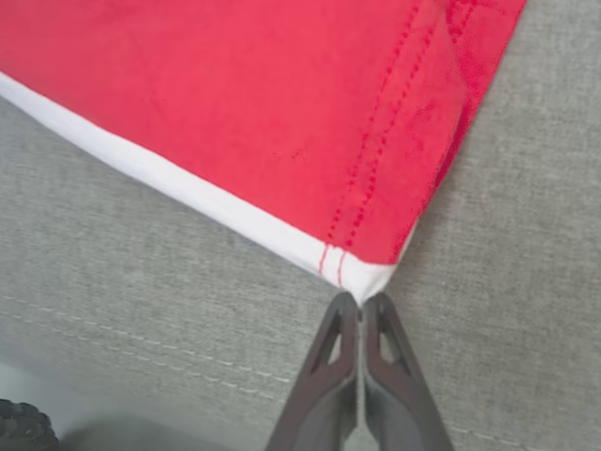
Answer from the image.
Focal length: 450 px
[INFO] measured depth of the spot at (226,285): 13 cm.
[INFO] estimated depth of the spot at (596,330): 10 cm.
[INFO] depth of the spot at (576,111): 10 cm.
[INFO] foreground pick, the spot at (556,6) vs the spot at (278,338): The spot at (556,6).
